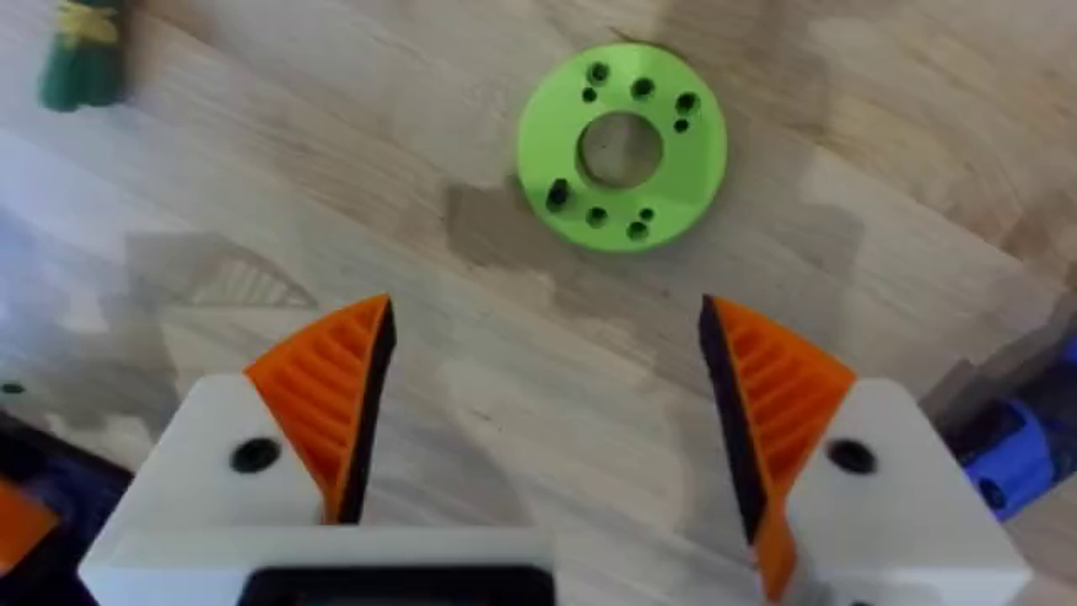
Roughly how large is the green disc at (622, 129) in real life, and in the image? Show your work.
Real span: about 8.6 cm
Edge pixels: (622, 44), (622, 251)
Apparent span = 251 - 44 = 207 px
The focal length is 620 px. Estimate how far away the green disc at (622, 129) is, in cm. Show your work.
Distance = focal length * real span / apparent span = 620 * 8.6 / 207 = 25.8 cm
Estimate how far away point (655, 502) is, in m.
0.363
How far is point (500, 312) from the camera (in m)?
0.321
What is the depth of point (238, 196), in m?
0.312
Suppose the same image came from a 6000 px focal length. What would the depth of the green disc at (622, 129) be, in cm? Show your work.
Distance = focal length * real span / apparent span = 6000 * 8.6 / 207 = 249.3 cm
